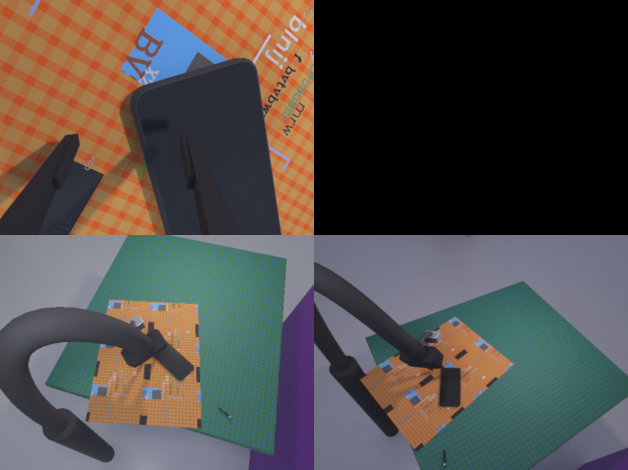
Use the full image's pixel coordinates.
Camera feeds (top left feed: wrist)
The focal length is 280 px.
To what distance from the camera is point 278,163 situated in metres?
0.176

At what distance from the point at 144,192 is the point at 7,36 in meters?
0.101

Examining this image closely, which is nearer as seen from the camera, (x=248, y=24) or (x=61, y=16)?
(x=61, y=16)

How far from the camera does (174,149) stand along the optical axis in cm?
14.3

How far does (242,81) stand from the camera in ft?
0.482

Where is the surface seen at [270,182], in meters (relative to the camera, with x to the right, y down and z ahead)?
(0.068, 0.039, 0.166)

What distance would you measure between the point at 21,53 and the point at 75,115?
0.117 feet

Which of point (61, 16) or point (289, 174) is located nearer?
point (61, 16)

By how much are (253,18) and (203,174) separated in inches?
3.82

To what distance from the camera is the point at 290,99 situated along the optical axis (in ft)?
0.552

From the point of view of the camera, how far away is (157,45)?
0.453ft

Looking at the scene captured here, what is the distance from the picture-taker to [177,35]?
0.460 feet

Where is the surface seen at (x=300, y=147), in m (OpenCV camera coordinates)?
(0.091, 0.019, 0.178)

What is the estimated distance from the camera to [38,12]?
12.0 centimetres

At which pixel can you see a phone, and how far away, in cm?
(221, 139), 15.0 cm

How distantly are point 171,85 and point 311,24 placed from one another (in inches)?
3.72

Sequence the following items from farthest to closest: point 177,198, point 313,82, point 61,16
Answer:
point 313,82 → point 177,198 → point 61,16

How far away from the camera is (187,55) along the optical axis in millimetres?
144
